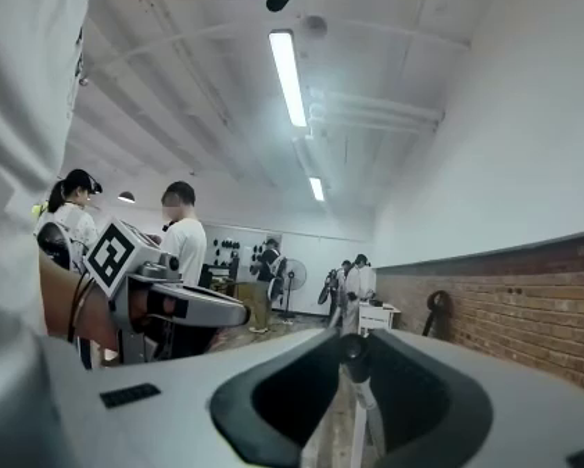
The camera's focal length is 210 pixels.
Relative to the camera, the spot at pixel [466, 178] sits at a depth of 108.0 centimetres.
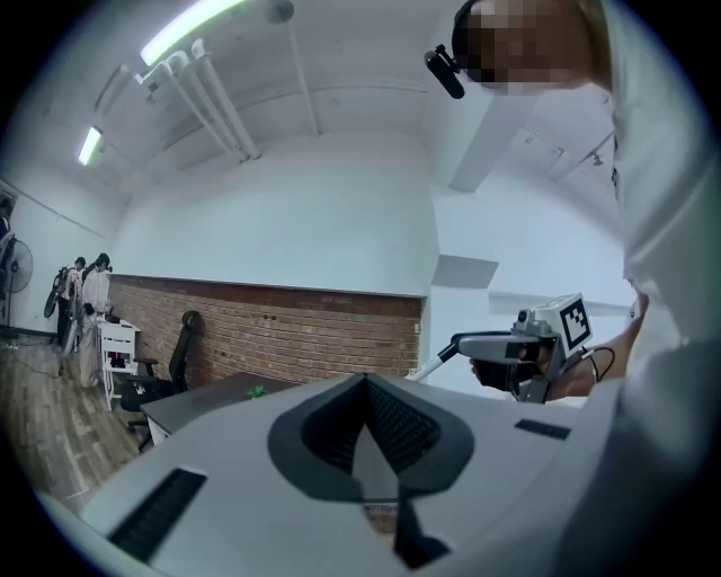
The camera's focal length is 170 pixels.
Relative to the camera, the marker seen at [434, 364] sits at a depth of 22.3 centimetres.
